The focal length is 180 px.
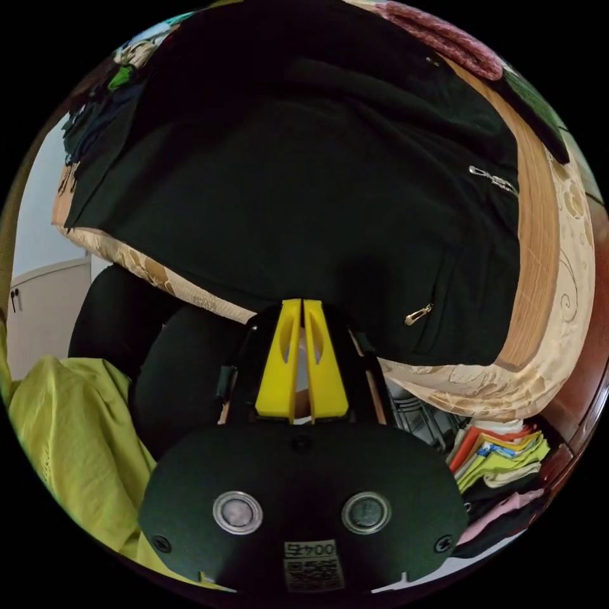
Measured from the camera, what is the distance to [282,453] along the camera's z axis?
4.1 centimetres
